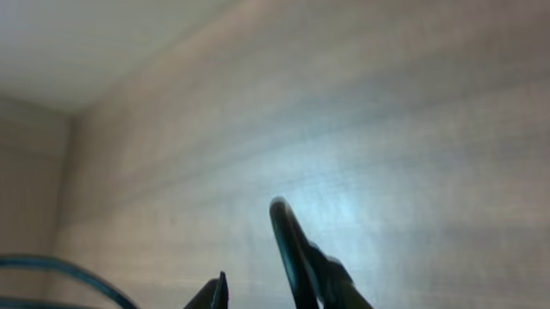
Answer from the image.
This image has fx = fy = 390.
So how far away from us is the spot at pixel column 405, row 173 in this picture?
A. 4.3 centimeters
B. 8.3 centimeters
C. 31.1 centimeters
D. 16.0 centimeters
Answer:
C.
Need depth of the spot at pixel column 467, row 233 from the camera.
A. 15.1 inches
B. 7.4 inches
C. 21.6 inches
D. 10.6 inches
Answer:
D.
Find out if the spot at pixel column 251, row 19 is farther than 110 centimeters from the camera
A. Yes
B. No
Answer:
B.
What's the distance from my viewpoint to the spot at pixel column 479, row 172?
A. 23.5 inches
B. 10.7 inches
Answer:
B.
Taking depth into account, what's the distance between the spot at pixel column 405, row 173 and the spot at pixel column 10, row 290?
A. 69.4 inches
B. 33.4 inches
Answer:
B.
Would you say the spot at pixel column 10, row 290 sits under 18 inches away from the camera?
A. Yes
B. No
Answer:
B.
